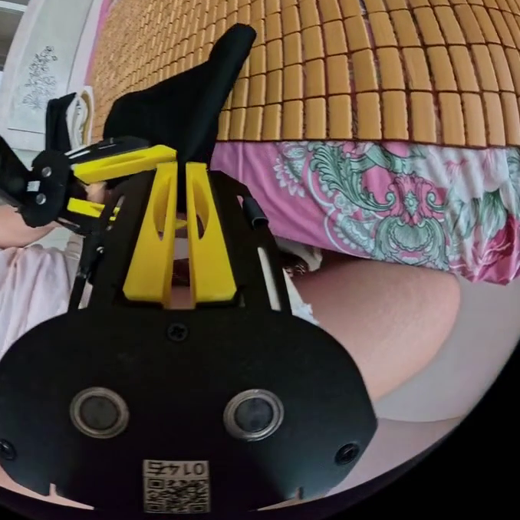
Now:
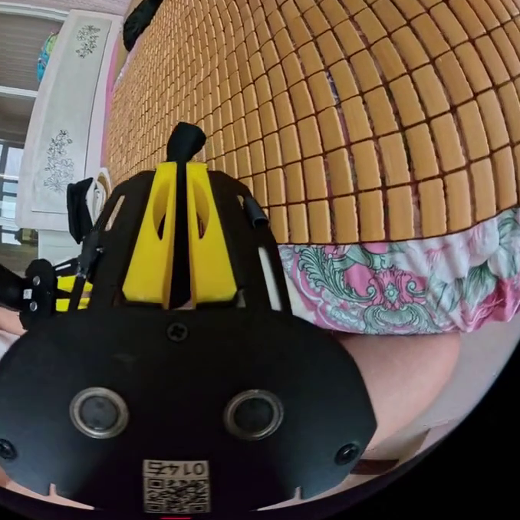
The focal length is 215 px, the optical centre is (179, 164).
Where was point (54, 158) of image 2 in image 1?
[36, 74]
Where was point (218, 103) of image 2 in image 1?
[235, 8]
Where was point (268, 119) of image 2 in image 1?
[291, 20]
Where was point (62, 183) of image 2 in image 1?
[42, 101]
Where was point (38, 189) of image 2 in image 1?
[16, 106]
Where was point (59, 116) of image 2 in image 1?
[46, 32]
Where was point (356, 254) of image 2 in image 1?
[376, 155]
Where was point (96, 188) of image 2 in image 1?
[78, 104]
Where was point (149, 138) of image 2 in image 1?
[146, 49]
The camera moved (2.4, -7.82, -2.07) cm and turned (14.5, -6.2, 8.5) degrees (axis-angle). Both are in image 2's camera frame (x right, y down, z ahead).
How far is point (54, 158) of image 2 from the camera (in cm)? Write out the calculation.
Same point in image 1: (36, 74)
Lens distortion: too large to triangulate
Depth ≈ 132.9 cm
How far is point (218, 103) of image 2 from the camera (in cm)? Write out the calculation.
Same point in image 1: (235, 8)
Lens distortion: too large to triangulate
Depth ≈ 33.8 cm
